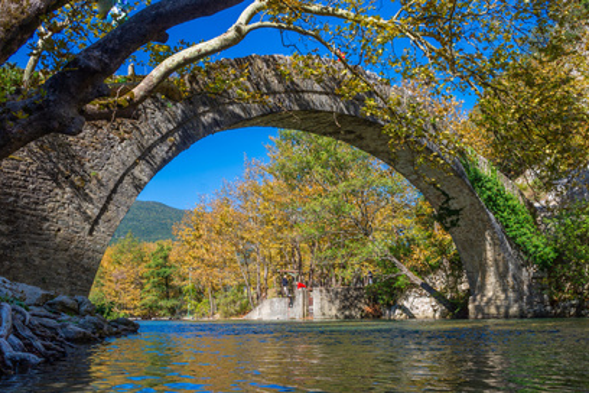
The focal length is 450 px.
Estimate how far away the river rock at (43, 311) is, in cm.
547.7
